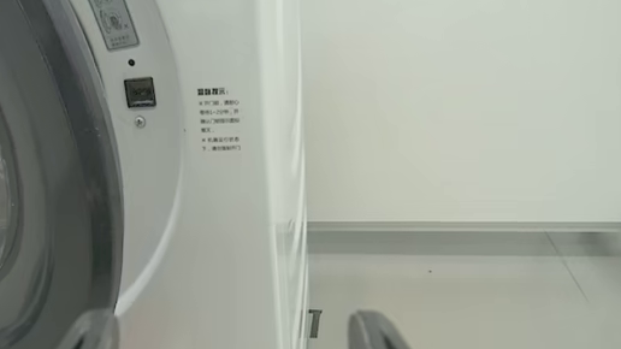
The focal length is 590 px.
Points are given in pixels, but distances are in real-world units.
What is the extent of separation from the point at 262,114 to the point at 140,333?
0.21 metres

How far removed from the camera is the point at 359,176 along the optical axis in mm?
1079

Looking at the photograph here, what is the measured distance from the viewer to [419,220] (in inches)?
43.56

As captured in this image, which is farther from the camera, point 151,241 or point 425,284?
point 425,284

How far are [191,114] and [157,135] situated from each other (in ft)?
0.13

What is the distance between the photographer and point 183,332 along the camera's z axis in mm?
476

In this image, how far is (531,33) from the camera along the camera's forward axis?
98.6cm

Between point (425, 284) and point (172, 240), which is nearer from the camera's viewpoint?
point (172, 240)

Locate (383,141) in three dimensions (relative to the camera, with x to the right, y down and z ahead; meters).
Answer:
(0.115, -0.051, 1.054)

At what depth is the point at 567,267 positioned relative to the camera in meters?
1.11

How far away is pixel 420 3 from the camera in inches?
38.40

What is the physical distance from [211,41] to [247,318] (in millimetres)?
211

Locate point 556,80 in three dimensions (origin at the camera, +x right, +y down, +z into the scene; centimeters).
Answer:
(36.1, -13.3, 100.9)

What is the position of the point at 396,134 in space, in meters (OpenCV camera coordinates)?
(0.135, -0.062, 1.048)

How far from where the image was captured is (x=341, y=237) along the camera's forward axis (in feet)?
4.03

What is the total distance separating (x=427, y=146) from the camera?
1054 mm

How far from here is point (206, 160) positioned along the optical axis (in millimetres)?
428

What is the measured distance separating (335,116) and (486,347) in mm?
439

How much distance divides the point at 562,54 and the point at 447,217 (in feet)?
0.96

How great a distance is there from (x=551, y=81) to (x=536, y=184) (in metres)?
0.17

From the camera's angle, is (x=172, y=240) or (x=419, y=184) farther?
(x=419, y=184)
